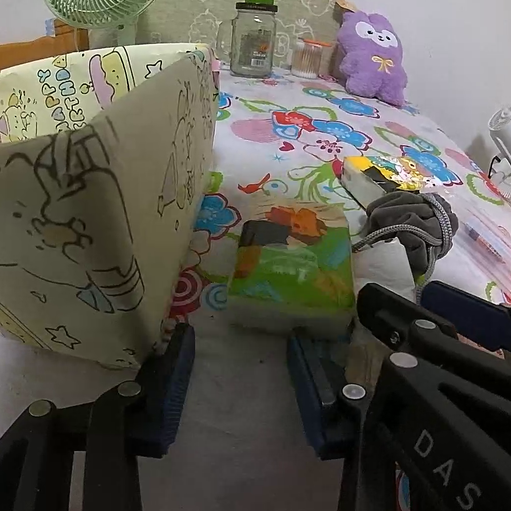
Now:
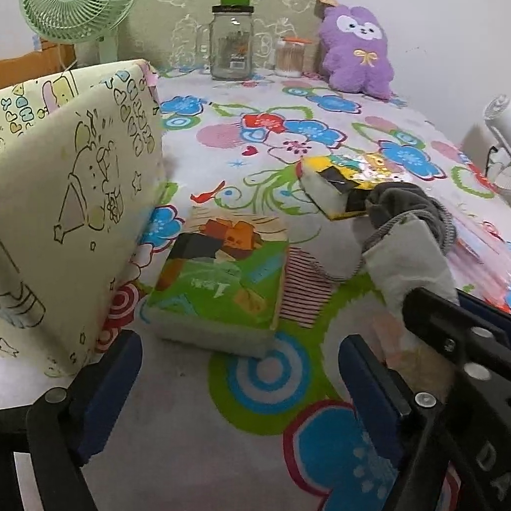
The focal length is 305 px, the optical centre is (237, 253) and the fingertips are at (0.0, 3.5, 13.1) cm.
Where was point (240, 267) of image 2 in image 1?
[315, 253]
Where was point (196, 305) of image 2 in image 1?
[281, 291]
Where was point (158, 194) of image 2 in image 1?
[207, 182]
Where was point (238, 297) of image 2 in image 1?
[320, 281]
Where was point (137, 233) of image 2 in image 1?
[194, 218]
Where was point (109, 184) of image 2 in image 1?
[190, 162]
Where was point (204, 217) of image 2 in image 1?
[267, 204]
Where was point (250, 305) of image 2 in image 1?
[334, 289]
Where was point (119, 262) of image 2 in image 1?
[184, 247]
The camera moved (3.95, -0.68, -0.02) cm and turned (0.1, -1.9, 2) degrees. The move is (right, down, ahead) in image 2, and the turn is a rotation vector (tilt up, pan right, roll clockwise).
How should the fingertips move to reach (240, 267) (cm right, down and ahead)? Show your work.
Match in image 1: (315, 253)
Lens distortion: small
With the camera's turn undone = (315, 253) rotated by (-0.1, 1.9, -2) degrees = (326, 251)
Disparity in x = 326 - 240 = 86 px
Pixels from centre = 326 - 237 = 89 px
Depth = (focal length × move right - pixels from centre × move ahead) / disparity = (305 × 3.95 - 89 × (-0.02)) / 86 = (1204.75 - (-1.78)) / 86 = 1206.53 / 86 = 14.0 cm
Right of the camera = (x - centre x) × depth / focal length = (240 - 237) × 14.0 / 305 = 0.1 cm
Down from the camera = (y - centre y) × depth / focal length = (267 - 253) × 14.0 / 305 = 0.6 cm
Offset = (right, down, depth) - fingertips = (0.1, 0.6, 14.0) - (0.0, 3.5, 13.1) = (0.1, -2.9, 0.9) cm
Between the fingers? no
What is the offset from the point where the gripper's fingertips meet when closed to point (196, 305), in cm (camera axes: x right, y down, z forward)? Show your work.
Match in image 1: (281, 291)
Lens distortion: small
With the camera's turn undone = (281, 291) rotated by (-0.1, 1.9, -2) degrees = (293, 290)
Disparity in x = 293 - 196 = 97 px
Pixels from centre = 293 - 237 = 56 px
Depth = (focal length × move right - pixels from centre × move ahead) / disparity = (305 × 3.95 - 56 × (-0.02)) / 97 = (1204.75 - (-1.12)) / 97 = 1205.87 / 97 = 12.4 cm
Right of the camera = (x - centre x) × depth / focal length = (196 - 237) × 12.4 / 305 = -1.7 cm
Down from the camera = (y - centre y) × depth / focal length = (305 - 253) × 12.4 / 305 = 2.1 cm
Offset = (right, down, depth) - fingertips = (-1.7, 2.1, 12.4) - (0.0, 3.5, 13.1) = (-1.7, -1.4, -0.7) cm
Between the fingers? maybe
